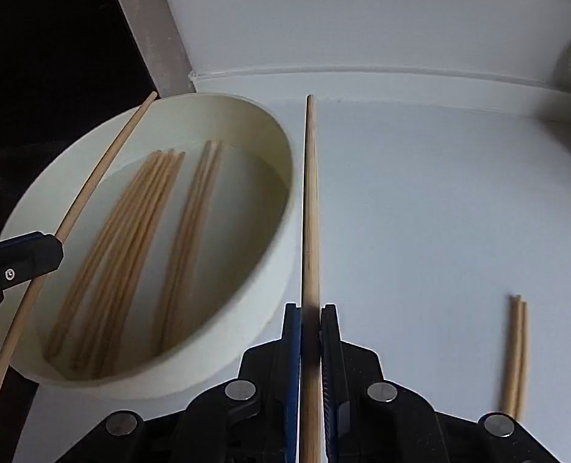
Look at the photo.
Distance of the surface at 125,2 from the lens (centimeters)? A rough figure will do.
Approx. 32 centimeters.
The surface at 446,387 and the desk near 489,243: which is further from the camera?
The desk near 489,243.
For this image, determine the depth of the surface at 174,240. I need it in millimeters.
Approx. 305 millimeters.
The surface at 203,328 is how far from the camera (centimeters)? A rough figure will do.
Approx. 18 centimeters.
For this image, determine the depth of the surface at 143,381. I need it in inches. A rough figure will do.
Approx. 7 inches.
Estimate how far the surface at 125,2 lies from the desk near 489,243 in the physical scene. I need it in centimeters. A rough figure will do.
Approx. 42 centimeters.
